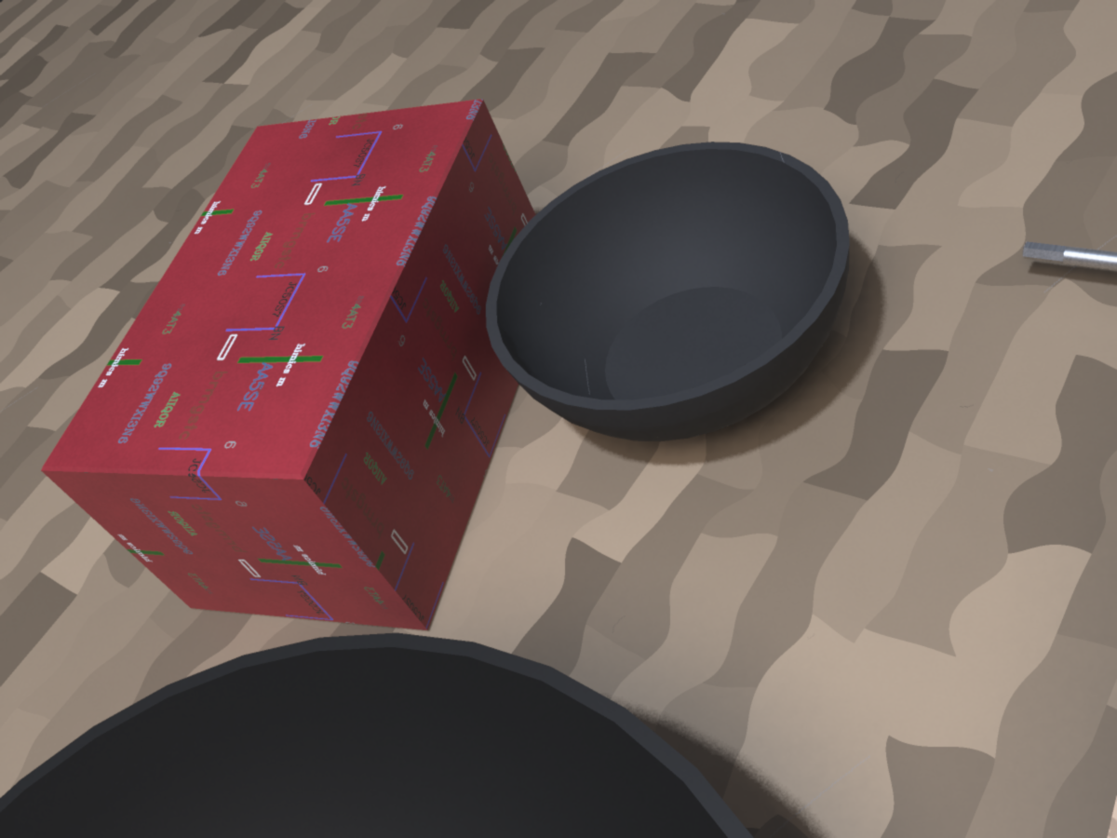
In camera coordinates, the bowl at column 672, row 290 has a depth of 34.0 centimetres.
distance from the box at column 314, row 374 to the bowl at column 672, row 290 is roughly 11.7 centimetres
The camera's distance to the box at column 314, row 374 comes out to 26.9 centimetres.
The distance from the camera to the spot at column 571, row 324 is 33.2 centimetres.
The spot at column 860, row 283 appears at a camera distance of 32.4 centimetres.
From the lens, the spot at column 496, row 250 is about 32.9 centimetres away.
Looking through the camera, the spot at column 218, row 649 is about 31.7 centimetres away.
